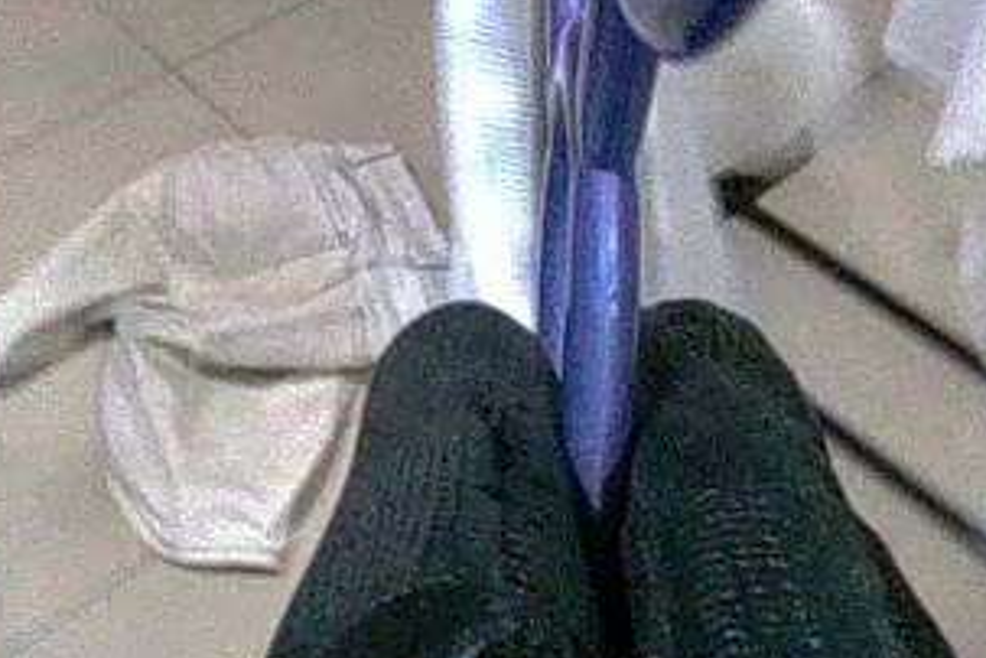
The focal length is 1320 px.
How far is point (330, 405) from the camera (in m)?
1.062
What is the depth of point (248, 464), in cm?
103.5
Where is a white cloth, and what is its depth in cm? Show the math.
Position in the image: (255, 265)
Endpoints: (109, 459), (403, 159)
Size in pixels = sqrt((403 - 109)^2 + (459 - 159)^2) = 420 px
True size: about 38.2 cm
Depth = focal length * true size / size in pixels = 1320 * 38.2 / 420 = 120.1 cm
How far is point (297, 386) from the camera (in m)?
1.078
